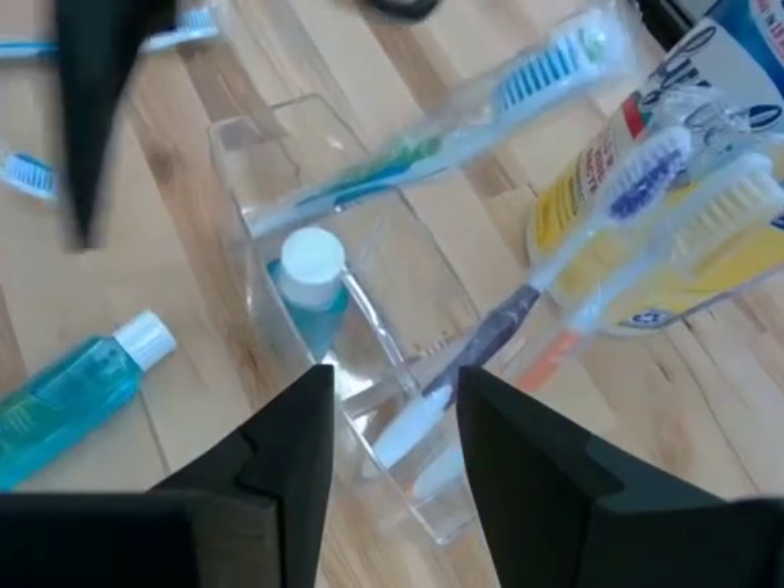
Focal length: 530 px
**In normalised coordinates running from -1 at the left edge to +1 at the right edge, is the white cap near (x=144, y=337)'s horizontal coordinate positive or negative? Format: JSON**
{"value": "negative"}

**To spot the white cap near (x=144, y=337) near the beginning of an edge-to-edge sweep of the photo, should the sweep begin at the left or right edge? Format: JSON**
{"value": "left"}

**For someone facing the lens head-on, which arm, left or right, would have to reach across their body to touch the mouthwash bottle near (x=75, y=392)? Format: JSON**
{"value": "left"}

